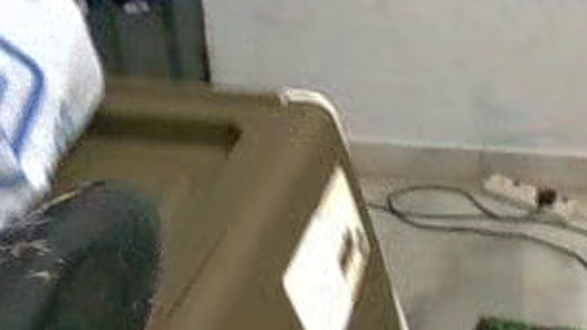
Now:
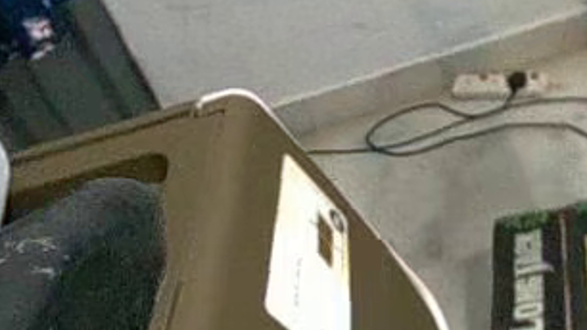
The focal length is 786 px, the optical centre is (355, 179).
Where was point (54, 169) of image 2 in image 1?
[142, 105]
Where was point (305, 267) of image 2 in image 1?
[325, 268]
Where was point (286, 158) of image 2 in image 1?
[339, 173]
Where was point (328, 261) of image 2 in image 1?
[344, 273]
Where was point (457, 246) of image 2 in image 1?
[437, 327]
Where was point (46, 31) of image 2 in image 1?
out of view
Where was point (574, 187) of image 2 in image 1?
[565, 313]
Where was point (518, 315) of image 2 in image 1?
out of view
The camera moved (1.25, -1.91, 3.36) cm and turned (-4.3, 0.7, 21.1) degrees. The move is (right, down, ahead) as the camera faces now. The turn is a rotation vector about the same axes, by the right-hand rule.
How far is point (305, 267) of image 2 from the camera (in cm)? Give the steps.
In image 1: (325, 268)
Lens distortion: small
Without the rotation = (325, 268) rotated by (4.3, -0.7, -21.1) degrees = (339, 217)
Shift in y = 217 - 267 = -50 px
Pixels from centre = 217 - 179 = 38 px
Depth = (focal length * move down - pixels from centre * move ahead) / shift = (786 * (-1.91) - 38 * 3.36) / (-50) = (-1501.26 - 127.68) / (-50) = -1628.94 / (-50) = 32.6 cm
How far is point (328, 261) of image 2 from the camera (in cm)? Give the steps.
In image 1: (344, 273)
Lens distortion: small
Without the rotation = (344, 273) rotated by (4.3, -0.7, -21.1) degrees = (358, 214)
Shift in y = 214 - 261 = -47 px
Pixels from centre = 214 - 179 = 35 px
Depth = (focal length * move down - pixels from centre * move ahead) / shift = (786 * (-1.91) - 35 * 3.36) / (-47) = (-1501.26 - 117.6) / (-47) = -1618.86 / (-47) = 34.4 cm
